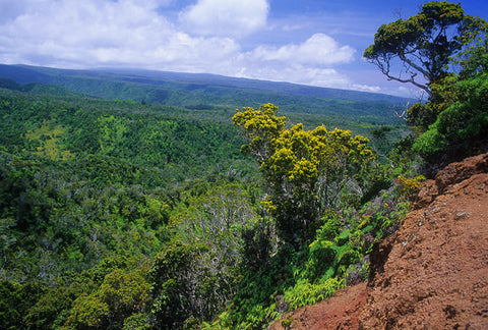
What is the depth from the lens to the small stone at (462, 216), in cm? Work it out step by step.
Edge pixels: (454, 217), (468, 213)
Real size parallel to the image plane ≈ 27.2 cm
Size in pixels = sqrt((468 - 454)^2 + (217 - 213)^2) = 15 px
Focal length ≈ 270 px
Depth = focal length * real size / size in pixels = 270 * 27.2 / 15 = 489.6 cm
